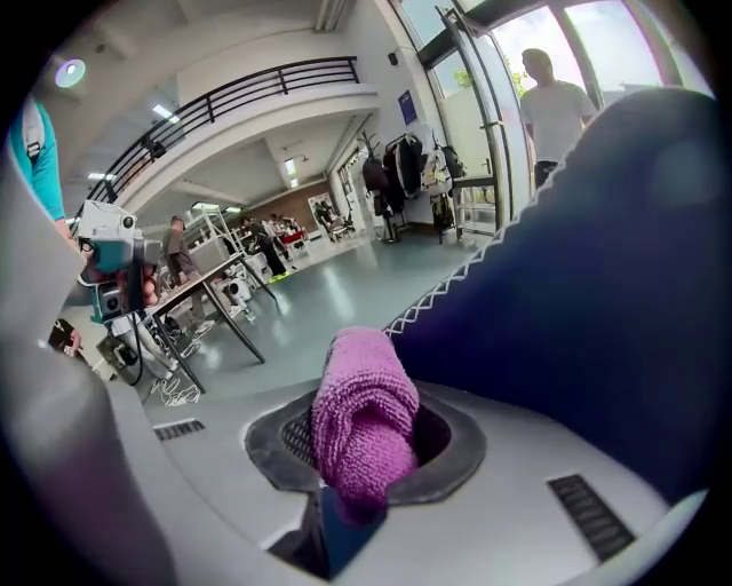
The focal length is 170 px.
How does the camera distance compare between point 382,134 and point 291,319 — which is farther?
point 382,134

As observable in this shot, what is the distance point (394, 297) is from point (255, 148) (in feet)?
12.979

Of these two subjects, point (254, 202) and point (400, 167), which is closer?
point (400, 167)

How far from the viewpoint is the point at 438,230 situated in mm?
2158

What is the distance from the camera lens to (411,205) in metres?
2.735

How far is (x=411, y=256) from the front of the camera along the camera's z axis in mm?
2073

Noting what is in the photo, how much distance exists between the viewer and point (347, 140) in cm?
347.2

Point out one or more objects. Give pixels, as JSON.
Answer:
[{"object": "balcony rail", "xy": [253, 97]}]

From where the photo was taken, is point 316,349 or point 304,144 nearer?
point 316,349

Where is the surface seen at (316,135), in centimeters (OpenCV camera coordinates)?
(-118.9, -349.1, 300.5)

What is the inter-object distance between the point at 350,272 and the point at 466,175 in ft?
6.331

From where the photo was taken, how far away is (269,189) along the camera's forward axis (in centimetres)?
478.2

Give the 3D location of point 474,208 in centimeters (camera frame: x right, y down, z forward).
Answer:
(124.9, -97.1, 174.8)

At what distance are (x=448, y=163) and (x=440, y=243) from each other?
98.9 cm

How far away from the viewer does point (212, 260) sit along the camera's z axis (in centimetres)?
130.5

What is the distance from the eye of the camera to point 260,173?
3.773 m

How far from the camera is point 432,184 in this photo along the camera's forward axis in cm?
174.2

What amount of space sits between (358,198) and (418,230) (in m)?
1.632
